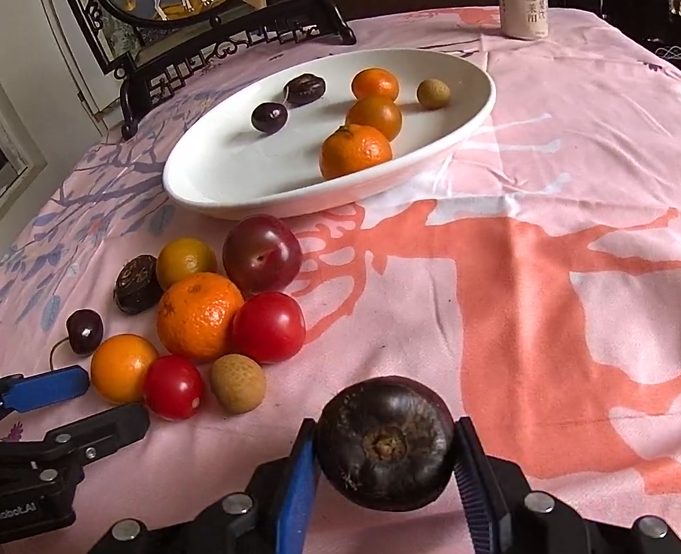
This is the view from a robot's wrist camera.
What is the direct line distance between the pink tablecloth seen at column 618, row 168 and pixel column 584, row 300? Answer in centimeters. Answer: About 11.6cm apart.
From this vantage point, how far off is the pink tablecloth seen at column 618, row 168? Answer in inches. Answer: The depth is 7.7in.
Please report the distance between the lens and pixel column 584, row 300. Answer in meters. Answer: That's 0.145m.
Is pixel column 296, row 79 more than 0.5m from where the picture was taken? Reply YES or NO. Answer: NO
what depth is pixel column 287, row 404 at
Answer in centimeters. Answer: About 15.7cm.
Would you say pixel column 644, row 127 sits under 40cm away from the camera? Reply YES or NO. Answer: YES
